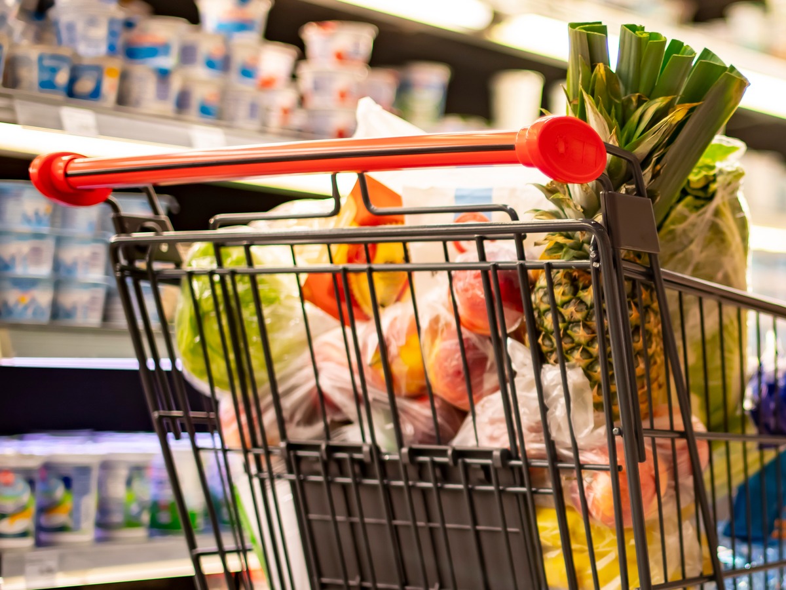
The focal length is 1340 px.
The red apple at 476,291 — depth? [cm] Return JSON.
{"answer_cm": 109.4}

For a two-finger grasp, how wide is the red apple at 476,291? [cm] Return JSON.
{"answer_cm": 7.6}

